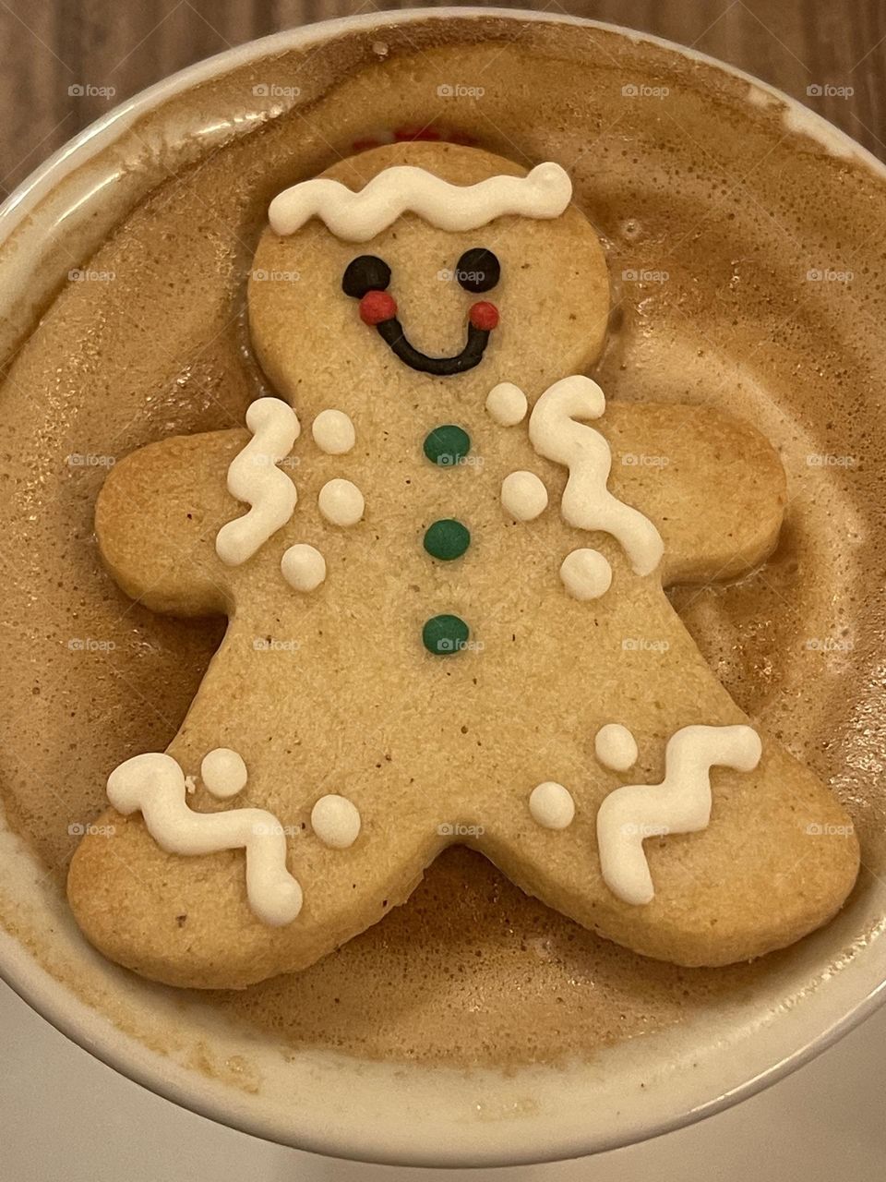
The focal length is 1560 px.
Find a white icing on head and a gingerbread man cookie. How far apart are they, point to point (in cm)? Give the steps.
White icing on head: at (420, 201), depth ≈ 15.0 cm
Gingerbread man cookie: at (447, 610), depth ≈ 14.0 cm
Offset across the image ≈ 3.9 cm
Depth offset = 15.0 - 14.0 = 1.0 cm
Total distance = √(offset across the image² + depth offset²) = √(3.9² + 1.0²) = 4.0 cm
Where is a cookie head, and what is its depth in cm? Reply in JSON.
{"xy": [426, 274], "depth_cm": 15.0}
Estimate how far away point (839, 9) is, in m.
0.19
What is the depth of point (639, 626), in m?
0.14
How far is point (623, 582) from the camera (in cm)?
14.1
